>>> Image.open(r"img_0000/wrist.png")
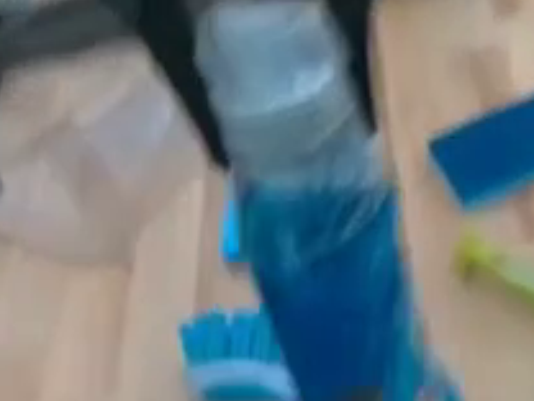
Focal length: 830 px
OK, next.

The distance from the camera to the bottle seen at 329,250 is 7.8 inches.
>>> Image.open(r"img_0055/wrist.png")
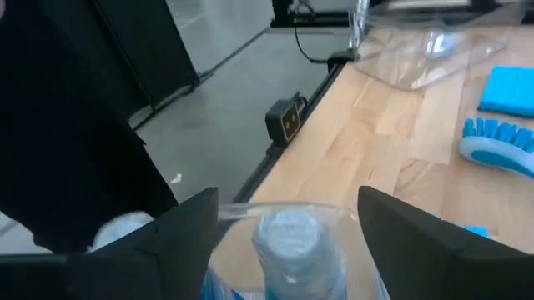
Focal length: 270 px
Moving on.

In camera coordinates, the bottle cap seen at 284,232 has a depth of 4.0 inches.
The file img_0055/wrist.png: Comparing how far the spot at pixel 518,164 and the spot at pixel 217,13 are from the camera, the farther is the spot at pixel 217,13.
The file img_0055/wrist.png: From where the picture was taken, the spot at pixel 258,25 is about 136.4 inches away.
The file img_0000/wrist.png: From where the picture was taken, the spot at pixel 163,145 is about 26.1 inches away.
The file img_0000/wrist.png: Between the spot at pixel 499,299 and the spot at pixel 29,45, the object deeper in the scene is the spot at pixel 29,45.
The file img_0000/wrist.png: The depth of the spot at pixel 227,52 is 7.5 inches.
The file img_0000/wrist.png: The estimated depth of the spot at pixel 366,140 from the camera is 7.8 inches.
